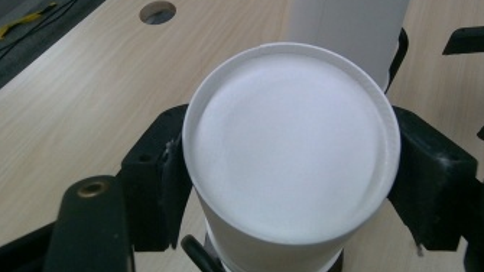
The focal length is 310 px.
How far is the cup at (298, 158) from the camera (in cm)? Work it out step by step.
Real size ≈ 5.2 cm
Endpoints: (197, 190), (397, 127)
Size in pixels = √((397 - 197)² + (190 - 127)²) = 210 px
Depth = focal length · real size / size in pixels = 310 · 5.2 / 210 = 7.7 cm
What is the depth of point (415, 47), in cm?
37.0
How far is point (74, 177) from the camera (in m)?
0.29
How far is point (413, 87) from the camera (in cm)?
33.8
